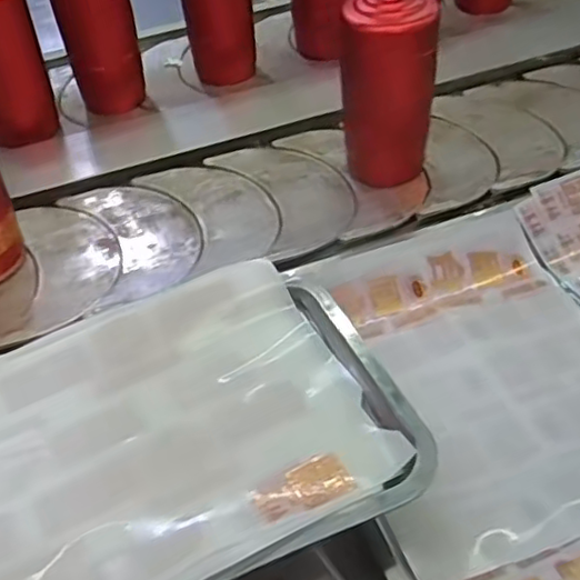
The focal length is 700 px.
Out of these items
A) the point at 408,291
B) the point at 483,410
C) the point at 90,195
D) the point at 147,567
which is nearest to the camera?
the point at 147,567

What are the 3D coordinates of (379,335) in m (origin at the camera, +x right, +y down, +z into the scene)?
(0.072, 0.035, 0.575)

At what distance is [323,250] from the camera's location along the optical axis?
23.90 inches

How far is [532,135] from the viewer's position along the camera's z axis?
74.0 centimetres

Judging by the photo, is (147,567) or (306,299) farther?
(306,299)

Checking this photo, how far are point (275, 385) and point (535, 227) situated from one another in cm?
28.7

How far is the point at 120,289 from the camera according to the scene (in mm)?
590

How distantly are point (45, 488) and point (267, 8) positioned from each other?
0.822 meters

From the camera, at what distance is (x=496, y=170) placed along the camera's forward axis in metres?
0.681

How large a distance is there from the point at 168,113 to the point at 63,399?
0.382m

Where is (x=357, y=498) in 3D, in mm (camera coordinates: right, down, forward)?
(38, 118, 412)

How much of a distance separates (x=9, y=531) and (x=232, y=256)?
29.2 centimetres

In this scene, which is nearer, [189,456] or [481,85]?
[189,456]

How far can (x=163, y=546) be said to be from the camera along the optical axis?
0.393m

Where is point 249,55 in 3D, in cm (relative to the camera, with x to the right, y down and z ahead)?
(-5.0, -29.0, 83.9)

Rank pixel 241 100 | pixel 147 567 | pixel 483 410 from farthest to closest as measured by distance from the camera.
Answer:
pixel 241 100
pixel 483 410
pixel 147 567

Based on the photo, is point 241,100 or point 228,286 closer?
point 228,286

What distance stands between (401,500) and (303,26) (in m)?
0.633

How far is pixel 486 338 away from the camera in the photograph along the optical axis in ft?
1.849

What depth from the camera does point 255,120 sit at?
2.459 feet

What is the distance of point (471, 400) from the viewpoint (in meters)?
0.522

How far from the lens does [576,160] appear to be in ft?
2.252

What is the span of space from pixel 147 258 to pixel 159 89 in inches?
13.15
